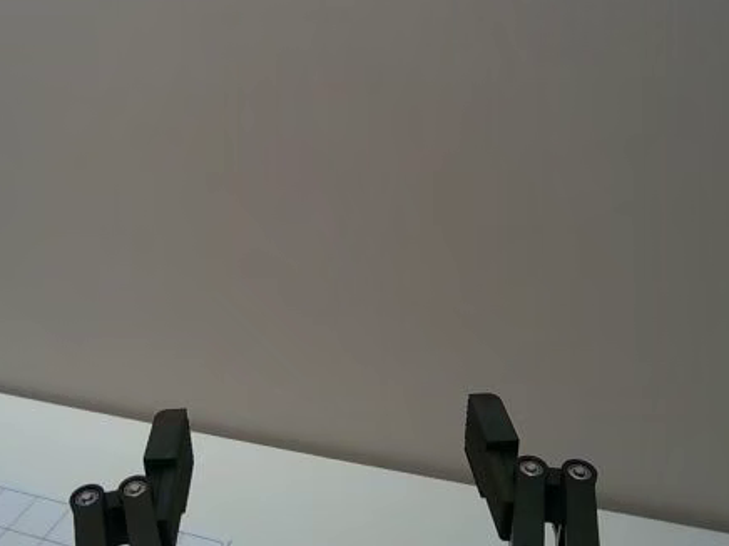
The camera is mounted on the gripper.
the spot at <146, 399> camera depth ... 18.9 inches
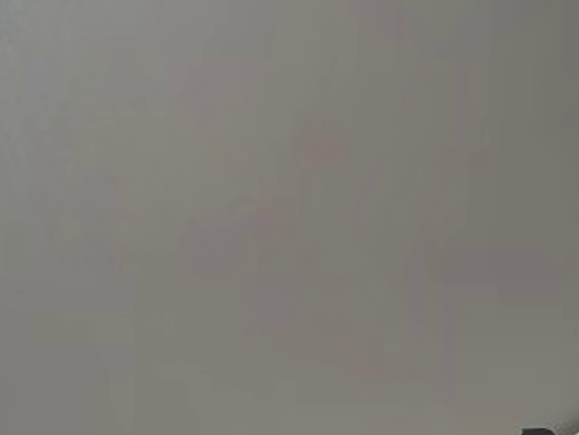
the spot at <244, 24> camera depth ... 14.2 inches
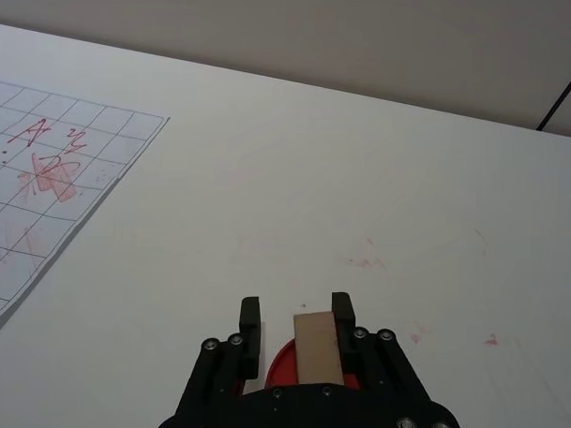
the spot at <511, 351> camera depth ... 7.9 inches
